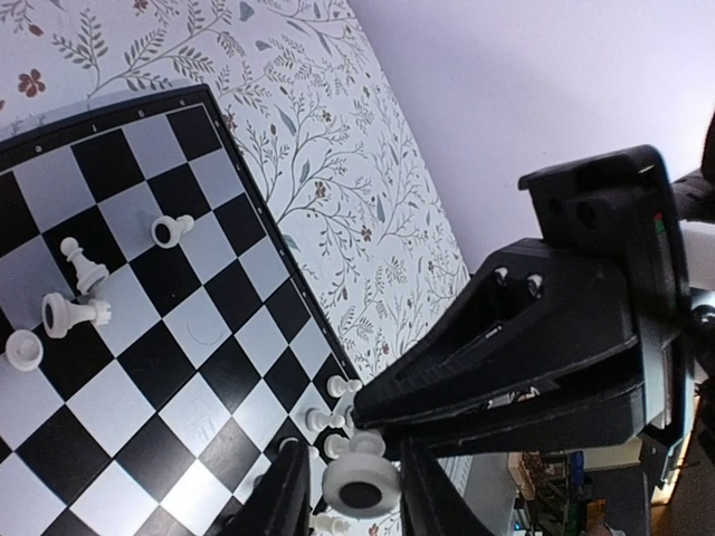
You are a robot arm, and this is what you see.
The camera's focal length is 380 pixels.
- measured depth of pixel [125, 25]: 0.182 metres
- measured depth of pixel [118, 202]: 0.157 metres
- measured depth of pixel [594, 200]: 0.080 metres
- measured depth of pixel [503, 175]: 0.602 metres
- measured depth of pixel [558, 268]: 0.094 metres
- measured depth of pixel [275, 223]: 0.251 metres
